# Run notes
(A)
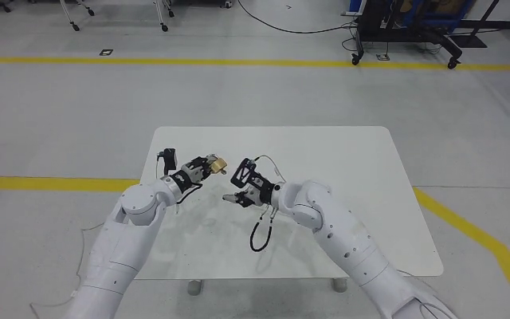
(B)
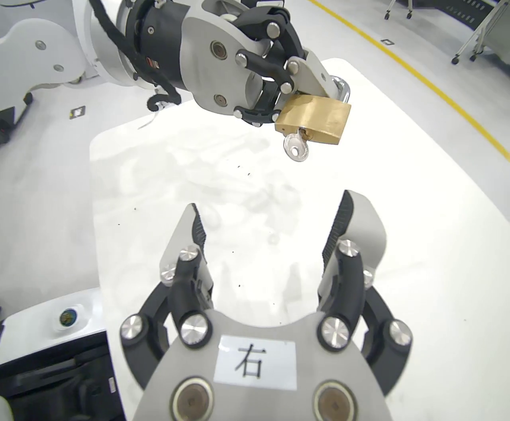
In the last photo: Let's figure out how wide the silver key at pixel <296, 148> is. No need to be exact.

16mm

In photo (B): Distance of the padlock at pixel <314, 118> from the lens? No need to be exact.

127mm

